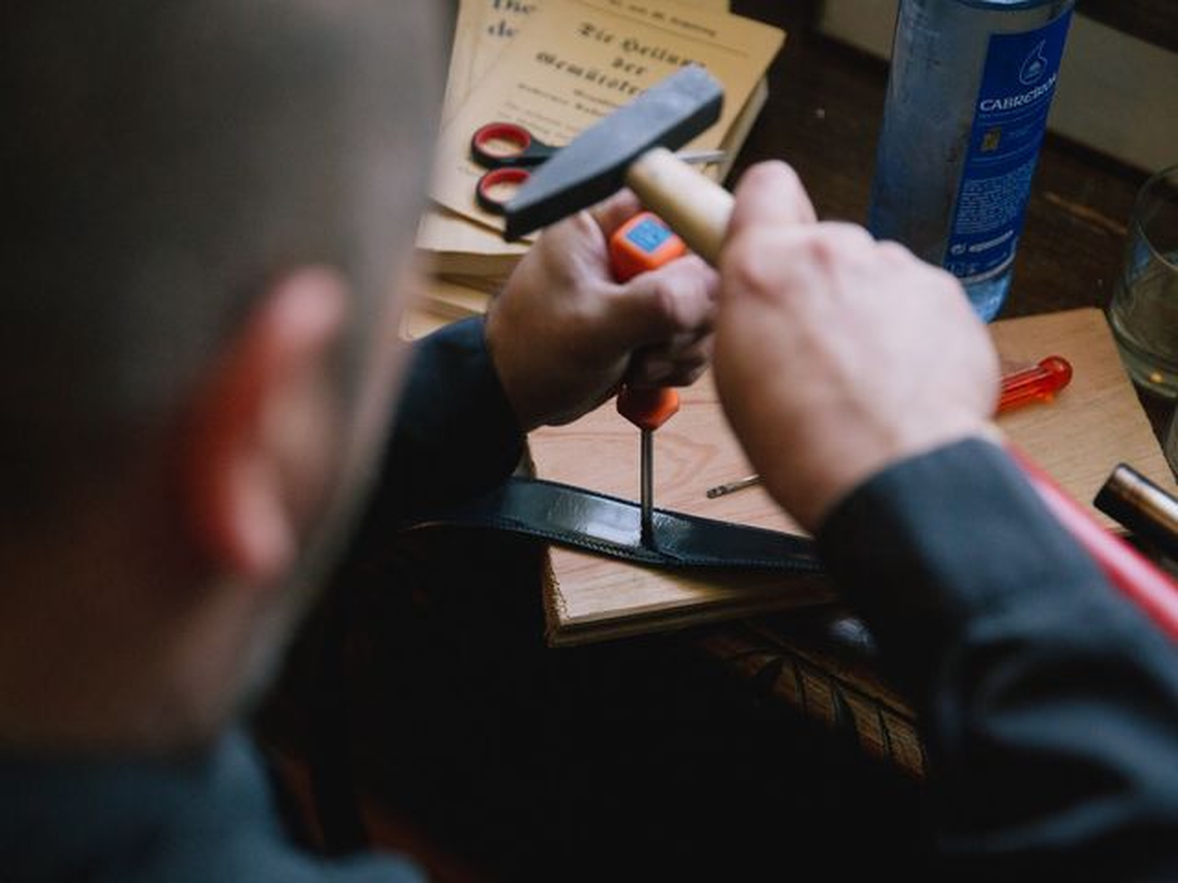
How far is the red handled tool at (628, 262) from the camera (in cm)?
63.2
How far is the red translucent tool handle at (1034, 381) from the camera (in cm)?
74.5
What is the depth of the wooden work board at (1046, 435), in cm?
72.1
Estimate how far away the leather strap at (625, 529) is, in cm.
68.9
